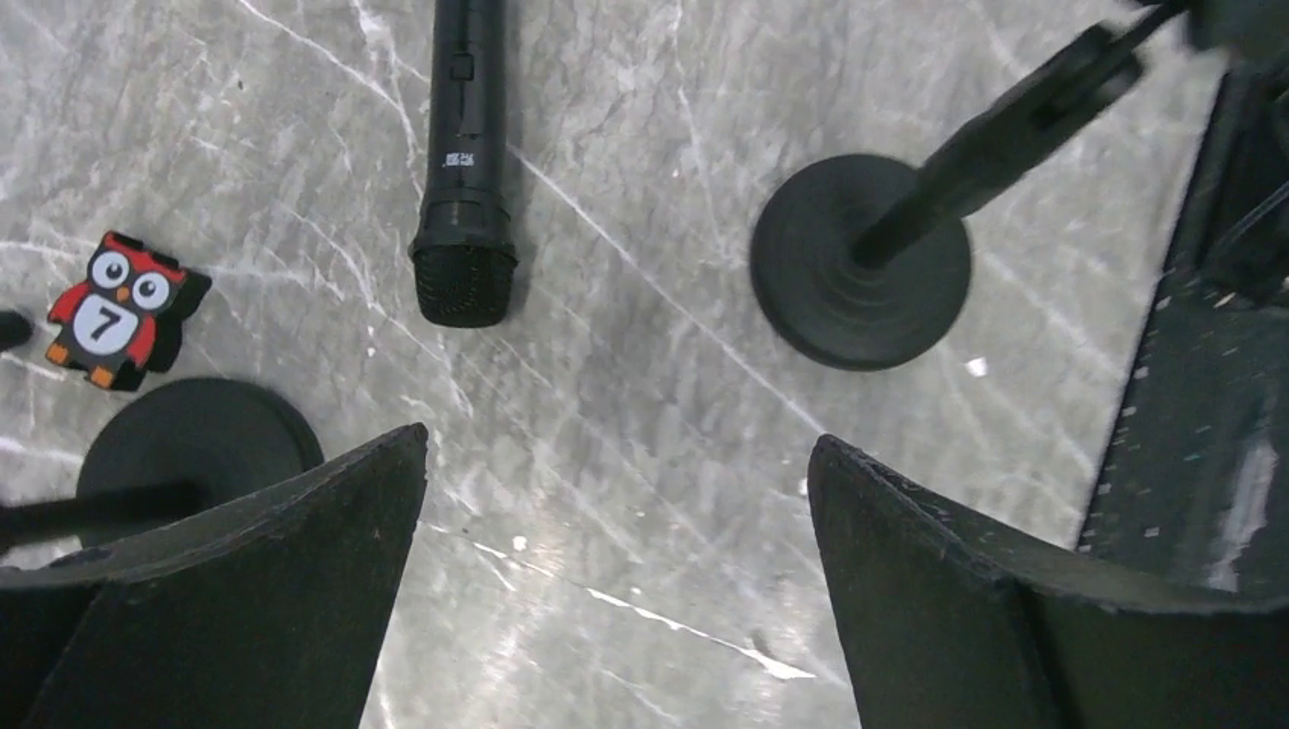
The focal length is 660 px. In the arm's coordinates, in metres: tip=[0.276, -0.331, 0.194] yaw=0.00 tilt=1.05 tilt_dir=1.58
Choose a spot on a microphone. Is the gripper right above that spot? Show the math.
Microphone: pixel (462, 249)
Going straight down, the gripper lands at: (633, 460)
Offset right in the picture ≈ -0.075 m
Offset up in the picture ≈ 0.089 m
Picture right, in the arm's axes = (cos(yaw), sin(yaw)) = (cos(0.00), sin(0.00)) = (1.000, 0.000)
Picture up, in the arm's axes = (-sin(yaw), cos(yaw)) = (0.000, 1.000)
Move = offset right * picture right + offset up * picture up = -0.075 * (1.000, 0.000) + 0.089 * (0.000, 1.000) = (-0.075, 0.089) m
Target = tip + move = (0.276, -0.331) + (-0.075, 0.089) = (0.201, -0.242) m
Length of the move = sqrt((-0.075)^2 + 0.089^2) = 0.116 m
Lined up (within 0.02 m)? 0.116 >= 0.02, so no
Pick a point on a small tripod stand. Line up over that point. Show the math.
Small tripod stand: pixel (861, 246)
Going straight down, the gripper lands at: (633, 460)
Offset right in the picture ≈ 0.107 m
Offset up in the picture ≈ 0.102 m
Picture right, in the arm's axes = (cos(yaw), sin(yaw)) = (cos(0.00), sin(0.00)) = (1.000, 0.000)
Picture up, in the arm's axes = (-sin(yaw), cos(yaw)) = (0.000, 1.000)
Move = offset right * picture right + offset up * picture up = 0.107 * (1.000, 0.000) + 0.102 * (0.000, 1.000) = (0.107, 0.102) m
Target = tip + move = (0.276, -0.331) + (0.107, 0.102) = (0.383, -0.229) m
Length of the move = sqrt(0.107^2 + 0.102^2) = 0.148 m
Lined up already (within 0.02 m)? 0.148 >= 0.02, so no
